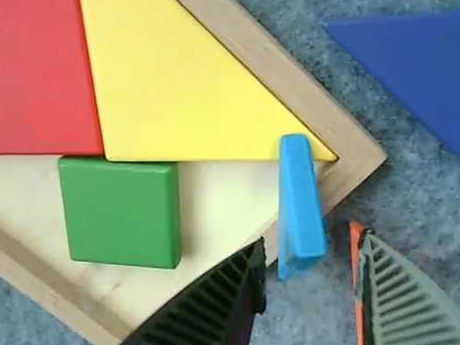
the green square - width (cm) = 4
line length the red triangle at [21, 58] to the yellow triangle at [172, 67] (cm) = 4
